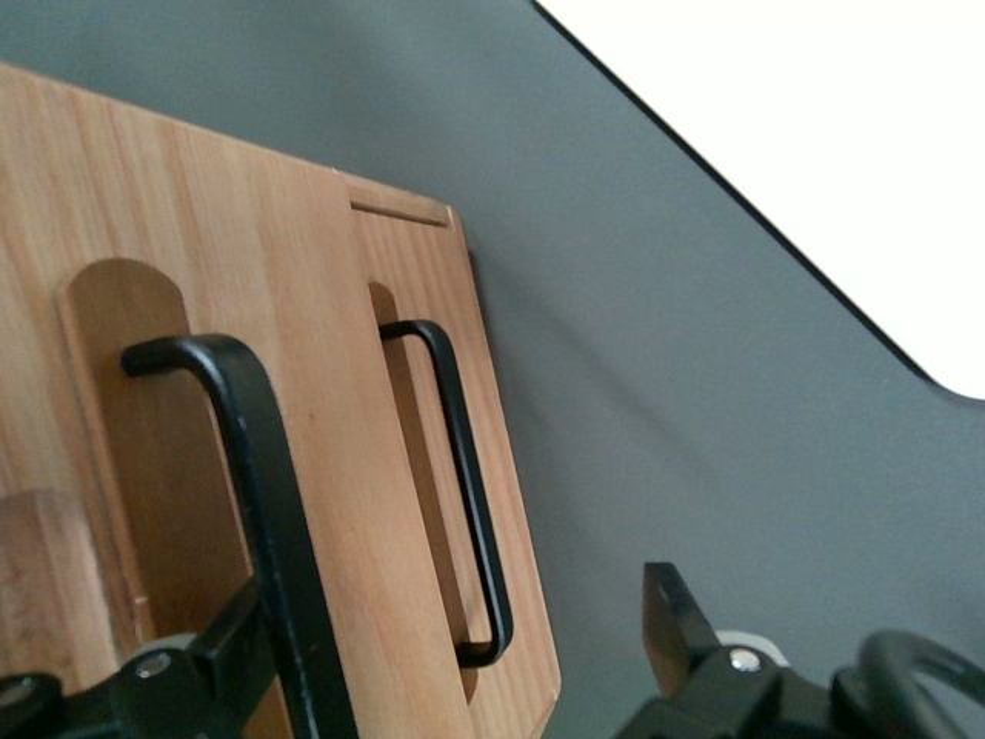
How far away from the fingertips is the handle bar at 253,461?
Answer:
approximately 62 millimeters
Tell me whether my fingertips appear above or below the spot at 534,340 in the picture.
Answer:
below
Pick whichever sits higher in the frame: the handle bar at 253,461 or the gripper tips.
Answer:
the handle bar at 253,461
